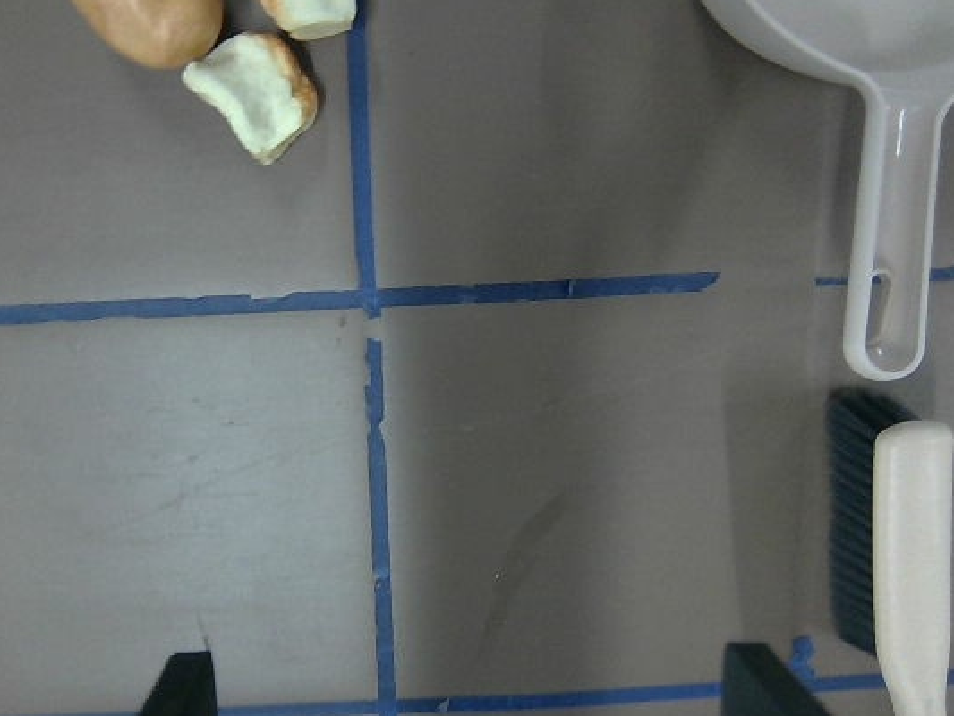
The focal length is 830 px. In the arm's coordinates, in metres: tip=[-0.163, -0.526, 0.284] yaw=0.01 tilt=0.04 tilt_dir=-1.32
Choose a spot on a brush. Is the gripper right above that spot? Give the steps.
Brush: pixel (890, 457)
Where the gripper would land: (418, 392)
Offset right in the picture: about 0.228 m
Offset up in the picture: about -0.027 m
Picture right, in the arm's axes = (cos(yaw), sin(yaw)) = (cos(0.01), sin(0.01)) = (1.000, 0.010)
Picture up, in the arm's axes = (-sin(yaw), cos(yaw)) = (-0.010, 1.000)
Move = offset right * picture right + offset up * picture up = 0.228 * (1.000, 0.010) + (-0.027) * (-0.010, 1.000) = (0.228, -0.025) m
New position = tip + move = (-0.163, -0.526) + (0.228, -0.025) = (0.065, -0.551) m
Length of the move = sqrt(0.228^2 + (-0.025)^2) = 0.229 m
Lined up (within 0.02 m)? 0.229 >= 0.02, so no
